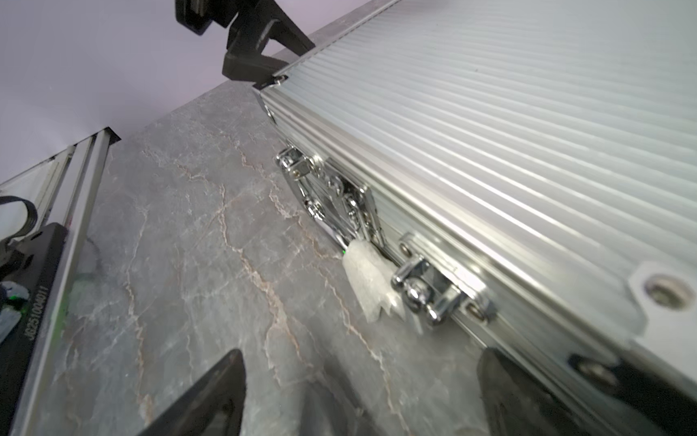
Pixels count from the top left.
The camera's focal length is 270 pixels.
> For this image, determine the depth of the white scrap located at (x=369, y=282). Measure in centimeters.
Its depth is about 11.1 centimeters.
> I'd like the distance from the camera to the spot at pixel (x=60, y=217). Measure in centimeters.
29.2 centimeters from the camera.
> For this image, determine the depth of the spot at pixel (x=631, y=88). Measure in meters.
The camera is 0.080 meters from the spot at pixel (x=631, y=88).
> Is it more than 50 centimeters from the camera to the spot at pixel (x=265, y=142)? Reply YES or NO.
NO
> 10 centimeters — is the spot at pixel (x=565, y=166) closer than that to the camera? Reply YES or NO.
YES
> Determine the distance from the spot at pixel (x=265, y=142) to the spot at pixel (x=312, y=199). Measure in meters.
Roughly 0.131 meters.
